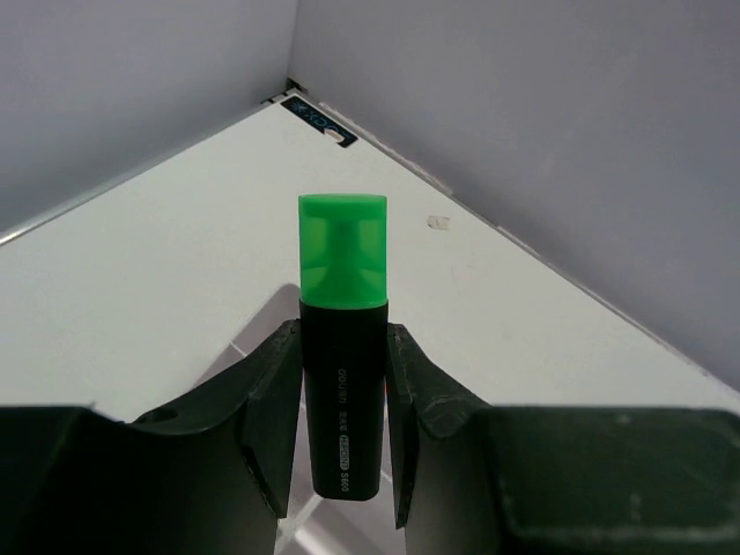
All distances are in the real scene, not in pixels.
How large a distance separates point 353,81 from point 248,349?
17.71 inches

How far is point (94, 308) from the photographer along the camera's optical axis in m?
0.371

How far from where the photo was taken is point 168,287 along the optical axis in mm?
401

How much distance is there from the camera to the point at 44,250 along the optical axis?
1.272ft

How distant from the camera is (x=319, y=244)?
0.123 meters

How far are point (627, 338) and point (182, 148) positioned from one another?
583 millimetres

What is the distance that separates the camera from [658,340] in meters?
0.566

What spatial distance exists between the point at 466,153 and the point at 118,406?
0.470 meters

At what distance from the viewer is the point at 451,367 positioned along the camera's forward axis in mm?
437

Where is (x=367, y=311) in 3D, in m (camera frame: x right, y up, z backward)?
(0.002, -0.008, -0.127)

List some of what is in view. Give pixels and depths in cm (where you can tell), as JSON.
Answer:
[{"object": "grey divided container", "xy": [257, 334]}, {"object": "green cap", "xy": [342, 266], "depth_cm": 12.3}]

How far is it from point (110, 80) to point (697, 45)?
53.0cm

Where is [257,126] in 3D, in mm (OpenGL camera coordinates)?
(-128, 192, -558)

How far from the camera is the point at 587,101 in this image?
18.17 inches

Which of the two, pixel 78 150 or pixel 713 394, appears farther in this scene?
pixel 713 394

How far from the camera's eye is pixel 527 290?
526mm

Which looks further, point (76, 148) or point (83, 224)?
point (76, 148)

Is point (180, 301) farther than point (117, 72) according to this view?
No
